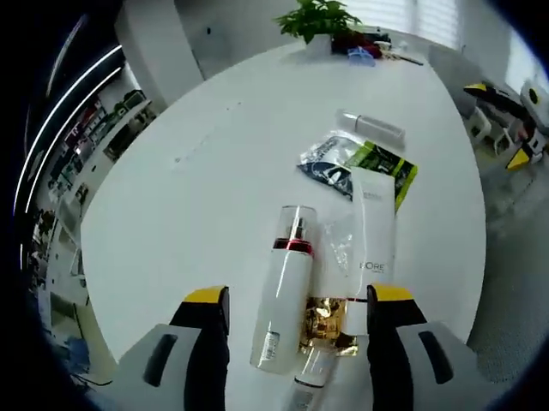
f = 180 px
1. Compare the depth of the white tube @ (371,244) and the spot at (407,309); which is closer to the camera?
spot at (407,309)
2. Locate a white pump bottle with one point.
(282,301)
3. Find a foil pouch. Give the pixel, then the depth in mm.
(325,160), 257 millimeters
